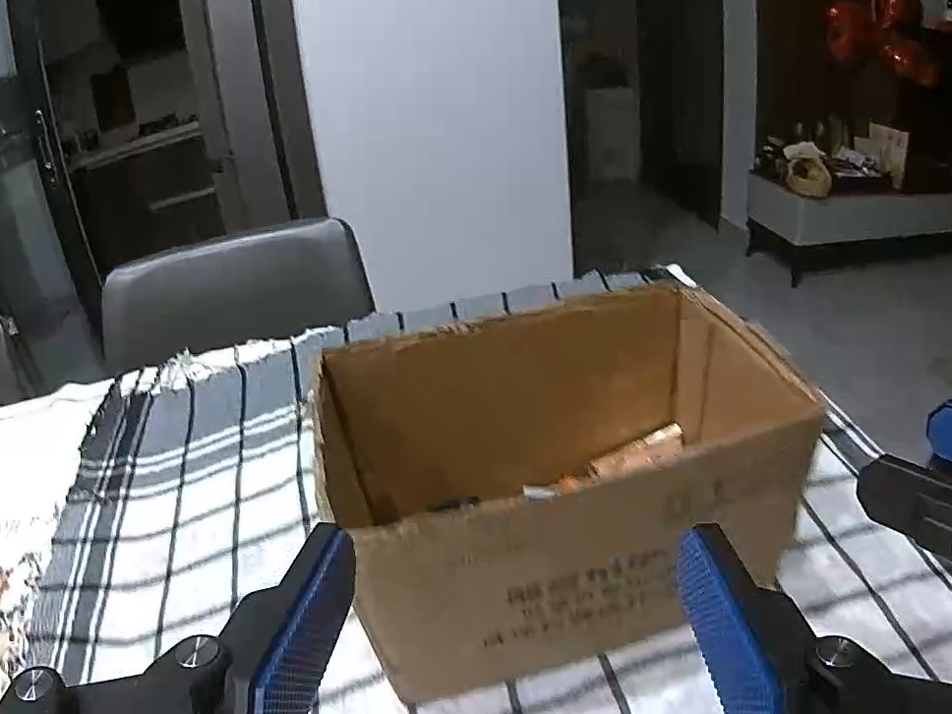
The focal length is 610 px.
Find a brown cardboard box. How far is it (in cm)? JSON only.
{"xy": [504, 586], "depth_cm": 25.4}
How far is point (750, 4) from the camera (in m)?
2.030
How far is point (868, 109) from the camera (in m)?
2.217
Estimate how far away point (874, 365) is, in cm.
179.5
